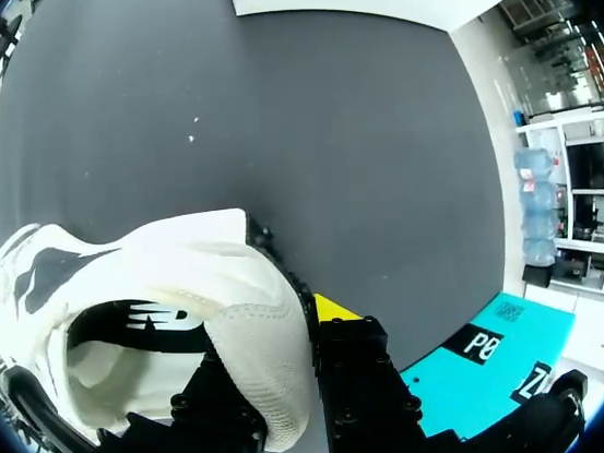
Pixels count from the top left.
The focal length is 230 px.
Can you tell if point column 140, row 169 is closer to the camera than point column 382, row 190?
Answer: yes
Please report the distance between the lens and point column 279, row 238.
Answer: 167 mm or so.
whats closer to the camera point column 228, row 134 or point column 473, row 181
Answer: Looks like point column 228, row 134.
